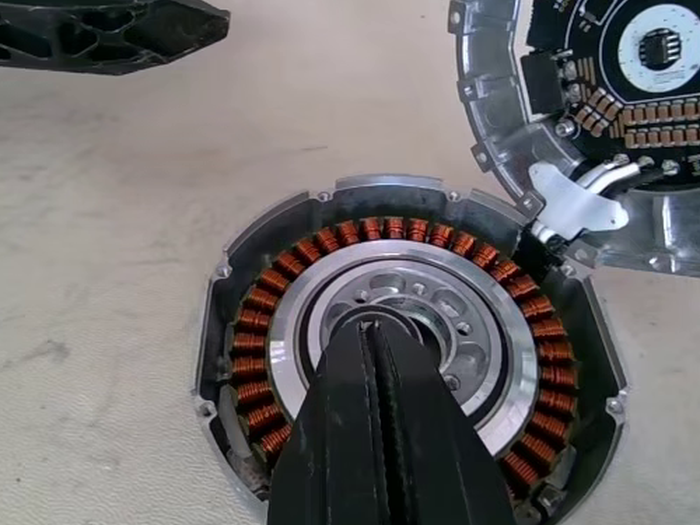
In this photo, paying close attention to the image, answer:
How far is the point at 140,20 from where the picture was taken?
0.408 feet

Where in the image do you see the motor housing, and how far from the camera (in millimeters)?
(466, 324), 120 millimeters

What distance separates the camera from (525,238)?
0.134 metres

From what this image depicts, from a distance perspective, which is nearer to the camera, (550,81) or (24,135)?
(550,81)

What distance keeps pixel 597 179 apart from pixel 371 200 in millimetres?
52

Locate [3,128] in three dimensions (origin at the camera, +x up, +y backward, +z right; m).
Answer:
(0.048, -0.187, -0.124)

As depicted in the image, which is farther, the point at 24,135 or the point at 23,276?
the point at 24,135

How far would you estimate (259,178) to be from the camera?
0.588 ft

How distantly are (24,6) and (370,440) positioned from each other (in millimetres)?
116

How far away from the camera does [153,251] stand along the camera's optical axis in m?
0.158

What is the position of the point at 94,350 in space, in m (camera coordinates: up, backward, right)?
(-0.023, -0.138, -0.066)

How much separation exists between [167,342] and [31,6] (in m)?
0.084

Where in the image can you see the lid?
(630, 77)

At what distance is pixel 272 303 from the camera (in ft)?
0.409

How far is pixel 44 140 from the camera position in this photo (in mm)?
184

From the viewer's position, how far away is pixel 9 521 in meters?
0.112

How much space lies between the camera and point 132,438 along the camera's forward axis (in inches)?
4.91

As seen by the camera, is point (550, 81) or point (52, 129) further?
point (52, 129)

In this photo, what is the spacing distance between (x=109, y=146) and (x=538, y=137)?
13.9cm
